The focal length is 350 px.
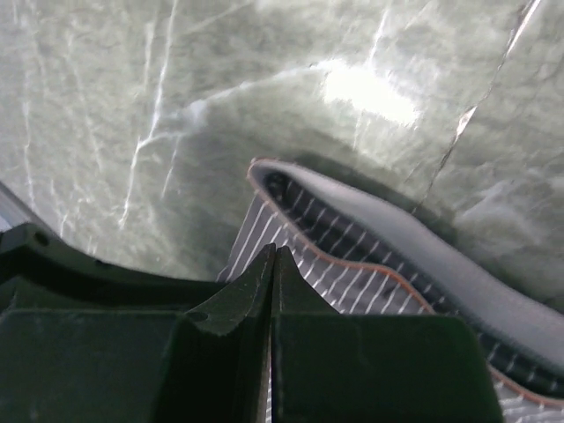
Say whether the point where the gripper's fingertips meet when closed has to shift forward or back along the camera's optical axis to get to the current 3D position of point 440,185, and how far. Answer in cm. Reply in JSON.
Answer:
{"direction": "back", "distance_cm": 3.1}

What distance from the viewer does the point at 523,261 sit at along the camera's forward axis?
113 millimetres

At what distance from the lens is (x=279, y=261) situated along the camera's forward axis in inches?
4.73

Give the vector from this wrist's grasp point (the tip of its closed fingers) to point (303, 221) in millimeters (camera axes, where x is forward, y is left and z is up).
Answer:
(7, -12, 13)

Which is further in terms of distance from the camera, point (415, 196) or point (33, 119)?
point (33, 119)

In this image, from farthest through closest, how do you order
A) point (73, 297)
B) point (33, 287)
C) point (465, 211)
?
point (73, 297) > point (33, 287) > point (465, 211)

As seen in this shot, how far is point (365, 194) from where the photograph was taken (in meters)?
0.129

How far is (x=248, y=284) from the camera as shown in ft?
0.321

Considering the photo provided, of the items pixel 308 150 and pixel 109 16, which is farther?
pixel 109 16

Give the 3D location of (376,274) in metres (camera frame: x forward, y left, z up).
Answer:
(0.137, -0.035, -0.026)

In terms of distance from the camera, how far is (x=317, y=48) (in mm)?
122

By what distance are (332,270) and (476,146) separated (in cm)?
7.5

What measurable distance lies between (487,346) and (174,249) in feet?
0.667

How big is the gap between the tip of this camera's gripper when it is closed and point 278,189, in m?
0.029

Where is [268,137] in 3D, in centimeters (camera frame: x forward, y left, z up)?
(15.3, 0.9, 3.2)

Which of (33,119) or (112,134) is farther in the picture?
(33,119)

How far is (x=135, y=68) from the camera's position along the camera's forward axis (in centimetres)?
18.5

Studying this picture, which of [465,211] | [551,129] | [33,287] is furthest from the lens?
[33,287]

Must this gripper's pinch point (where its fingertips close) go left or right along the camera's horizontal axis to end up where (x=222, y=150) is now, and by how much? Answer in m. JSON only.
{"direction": "left", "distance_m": 0.028}

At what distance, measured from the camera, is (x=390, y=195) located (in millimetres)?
131

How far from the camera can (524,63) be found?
91 millimetres

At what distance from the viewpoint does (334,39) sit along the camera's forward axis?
11.7cm

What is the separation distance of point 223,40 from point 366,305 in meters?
0.127

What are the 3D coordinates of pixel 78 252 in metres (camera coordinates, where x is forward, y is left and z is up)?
(0.177, 0.108, -0.022)

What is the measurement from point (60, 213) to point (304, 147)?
34.6cm
